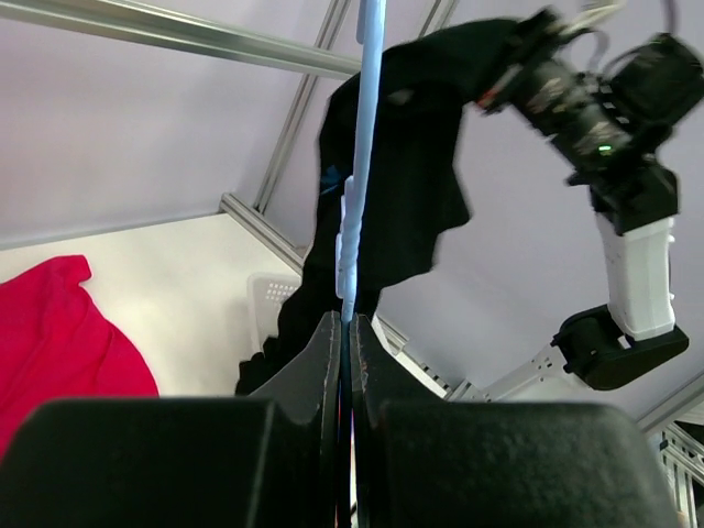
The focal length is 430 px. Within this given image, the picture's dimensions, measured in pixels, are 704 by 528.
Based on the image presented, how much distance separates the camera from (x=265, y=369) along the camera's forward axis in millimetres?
643

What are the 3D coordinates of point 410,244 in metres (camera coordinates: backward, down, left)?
(-0.477, -0.026, -0.063)

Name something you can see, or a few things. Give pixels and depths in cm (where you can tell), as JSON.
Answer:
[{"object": "black shirt", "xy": [407, 187], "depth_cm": 45.5}, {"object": "blue wire", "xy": [358, 165]}]

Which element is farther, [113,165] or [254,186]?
[254,186]

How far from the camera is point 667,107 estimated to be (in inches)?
14.28

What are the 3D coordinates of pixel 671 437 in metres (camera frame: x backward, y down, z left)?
(-1.185, 0.473, -0.889)

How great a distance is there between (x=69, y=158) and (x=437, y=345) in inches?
33.30

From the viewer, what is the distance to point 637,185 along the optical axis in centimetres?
40.1

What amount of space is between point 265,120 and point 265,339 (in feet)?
1.920

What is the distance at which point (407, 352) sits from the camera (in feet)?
3.481

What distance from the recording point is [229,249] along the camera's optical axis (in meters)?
1.013

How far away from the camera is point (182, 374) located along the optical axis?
2.292 feet

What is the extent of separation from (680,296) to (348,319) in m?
0.808

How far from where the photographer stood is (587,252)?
0.794m

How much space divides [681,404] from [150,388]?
2.986 ft

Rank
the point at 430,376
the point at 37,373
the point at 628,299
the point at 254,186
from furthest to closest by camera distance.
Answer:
the point at 254,186, the point at 430,376, the point at 37,373, the point at 628,299

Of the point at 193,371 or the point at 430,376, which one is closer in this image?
the point at 193,371

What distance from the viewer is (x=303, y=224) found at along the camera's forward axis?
1191 millimetres
